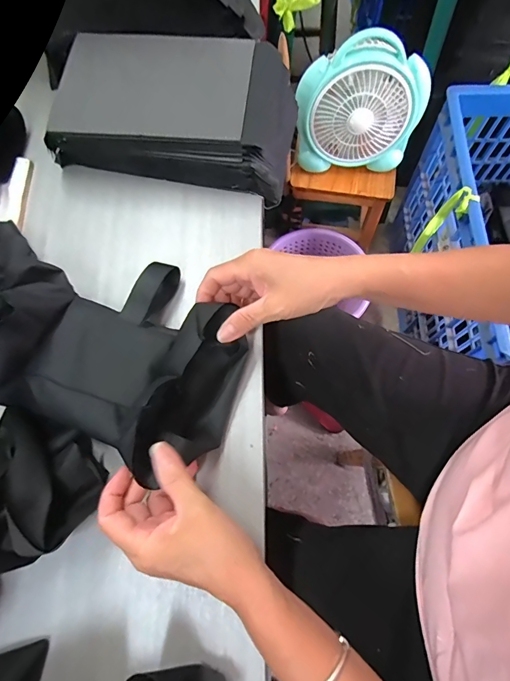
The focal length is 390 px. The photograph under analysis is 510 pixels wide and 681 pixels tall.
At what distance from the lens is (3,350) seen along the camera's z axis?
319 millimetres

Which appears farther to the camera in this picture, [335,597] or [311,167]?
[311,167]

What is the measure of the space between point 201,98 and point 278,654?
545mm

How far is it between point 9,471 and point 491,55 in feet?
4.005

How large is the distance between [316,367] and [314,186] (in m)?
0.519

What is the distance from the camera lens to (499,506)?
1.044 feet

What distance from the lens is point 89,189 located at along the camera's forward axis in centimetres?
48.1

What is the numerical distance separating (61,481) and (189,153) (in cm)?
36.4

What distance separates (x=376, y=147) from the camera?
77.8cm

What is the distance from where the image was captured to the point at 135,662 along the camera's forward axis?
12.76 inches

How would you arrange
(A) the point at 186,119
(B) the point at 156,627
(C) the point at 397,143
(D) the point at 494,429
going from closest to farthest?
1. (B) the point at 156,627
2. (D) the point at 494,429
3. (A) the point at 186,119
4. (C) the point at 397,143

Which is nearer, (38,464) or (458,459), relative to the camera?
(38,464)

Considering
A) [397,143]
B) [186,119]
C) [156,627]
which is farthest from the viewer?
[397,143]

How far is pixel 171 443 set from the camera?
12.84 inches

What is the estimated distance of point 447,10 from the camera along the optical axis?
76.4 cm

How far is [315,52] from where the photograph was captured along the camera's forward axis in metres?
1.429

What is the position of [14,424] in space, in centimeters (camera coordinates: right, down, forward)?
(-23.0, 8.0, 36.9)

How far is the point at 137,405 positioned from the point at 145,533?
105 mm

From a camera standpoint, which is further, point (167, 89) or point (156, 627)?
point (167, 89)

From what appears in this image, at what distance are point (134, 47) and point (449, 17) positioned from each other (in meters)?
0.692

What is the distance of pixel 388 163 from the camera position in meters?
0.808

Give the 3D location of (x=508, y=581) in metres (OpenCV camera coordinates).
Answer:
(0.180, 0.170, 0.274)

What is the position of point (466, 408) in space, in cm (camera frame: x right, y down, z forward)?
(24.4, 7.8, 44.4)
